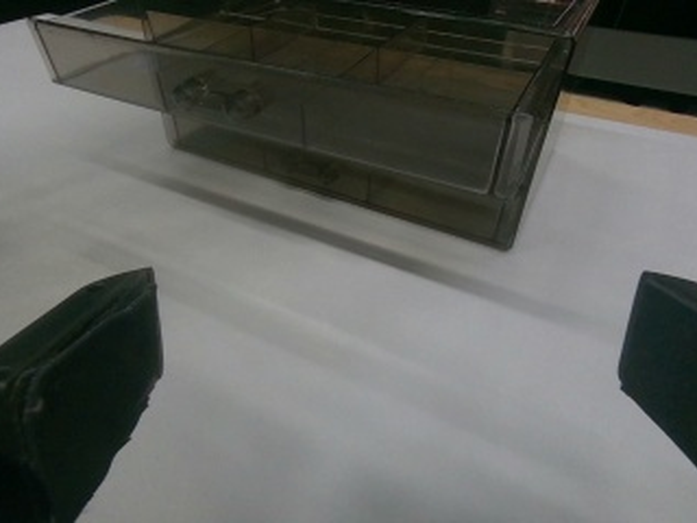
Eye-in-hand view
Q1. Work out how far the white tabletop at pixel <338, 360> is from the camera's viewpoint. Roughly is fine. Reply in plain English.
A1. The image puts the white tabletop at pixel <338, 360> at a depth of 19 centimetres.

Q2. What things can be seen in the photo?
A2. A see-through drawer unit, a white surface and two dark gripper fingers.

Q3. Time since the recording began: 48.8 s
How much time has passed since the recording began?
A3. 48.8 s

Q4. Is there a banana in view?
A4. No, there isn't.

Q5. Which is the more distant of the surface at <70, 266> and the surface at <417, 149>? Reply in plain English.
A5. For the surface at <70, 266> versus the surface at <417, 149>, the deeper object is the surface at <70, 266>.

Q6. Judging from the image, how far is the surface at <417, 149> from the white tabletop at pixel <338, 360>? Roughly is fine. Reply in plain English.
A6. The estimated distance from the white tabletop at pixel <338, 360> to the surface at <417, 149> is 9 centimetres.

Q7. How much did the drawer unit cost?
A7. I can't tell its price from a photo.

